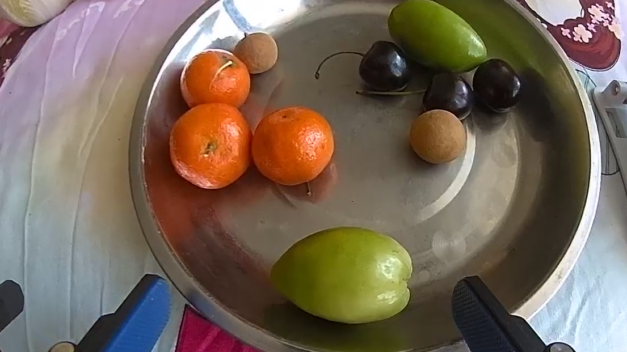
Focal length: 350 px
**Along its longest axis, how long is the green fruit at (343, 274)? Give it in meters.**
It's 0.053 m long.

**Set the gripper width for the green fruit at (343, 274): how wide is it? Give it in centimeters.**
Around 3.5 cm across.

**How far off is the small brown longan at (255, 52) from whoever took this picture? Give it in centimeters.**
I'd say 18.0 cm.

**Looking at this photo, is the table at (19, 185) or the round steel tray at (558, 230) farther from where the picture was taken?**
Farther: the table

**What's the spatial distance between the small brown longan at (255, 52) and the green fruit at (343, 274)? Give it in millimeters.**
Approximately 126 mm.

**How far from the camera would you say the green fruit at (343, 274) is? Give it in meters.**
Estimated at 0.117 m.

